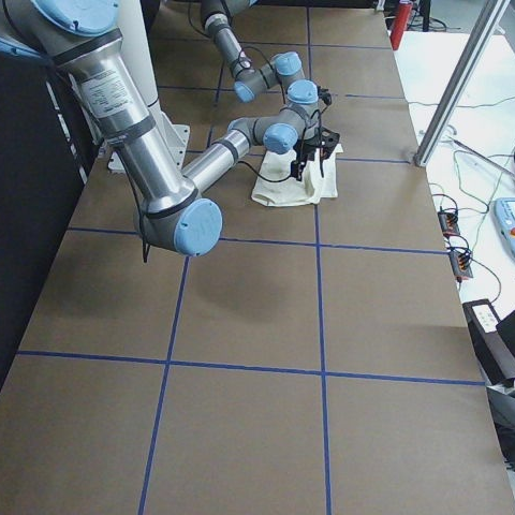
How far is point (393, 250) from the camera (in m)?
1.226
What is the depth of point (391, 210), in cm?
131.4
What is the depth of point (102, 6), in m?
0.564
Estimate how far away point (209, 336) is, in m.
1.061
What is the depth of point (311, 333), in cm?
106.7
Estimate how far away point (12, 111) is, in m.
1.002
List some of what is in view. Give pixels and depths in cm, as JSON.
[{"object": "aluminium frame post", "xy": [456, 81], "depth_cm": 116.6}, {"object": "white power strip box", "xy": [487, 319], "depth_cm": 112.9}, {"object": "red fire extinguisher", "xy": [402, 15], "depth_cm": 196.4}]
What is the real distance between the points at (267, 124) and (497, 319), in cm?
83.7
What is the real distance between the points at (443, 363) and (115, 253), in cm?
97.4
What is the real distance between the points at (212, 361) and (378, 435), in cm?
43.0
